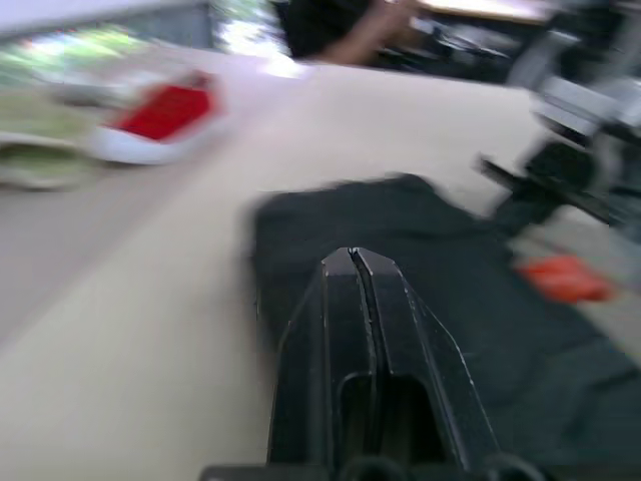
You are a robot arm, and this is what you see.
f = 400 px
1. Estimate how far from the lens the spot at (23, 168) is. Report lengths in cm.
30.9 centimetres.
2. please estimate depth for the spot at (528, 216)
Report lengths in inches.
10.7 inches.
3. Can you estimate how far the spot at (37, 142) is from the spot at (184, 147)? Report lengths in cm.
12.0 centimetres.
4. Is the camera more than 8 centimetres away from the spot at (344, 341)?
No.
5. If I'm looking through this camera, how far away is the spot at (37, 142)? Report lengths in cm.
31.6 centimetres.
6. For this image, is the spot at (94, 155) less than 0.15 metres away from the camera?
No.
